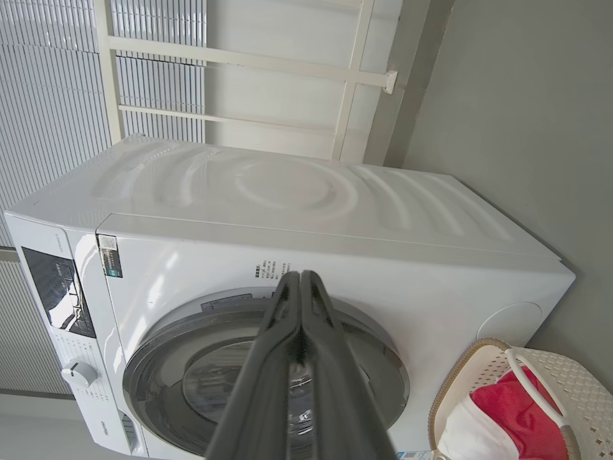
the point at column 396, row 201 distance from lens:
0.545m.
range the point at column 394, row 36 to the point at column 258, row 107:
0.521m.
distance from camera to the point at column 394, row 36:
1.071m.
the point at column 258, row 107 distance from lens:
1.115m.
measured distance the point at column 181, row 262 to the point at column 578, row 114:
0.650m.
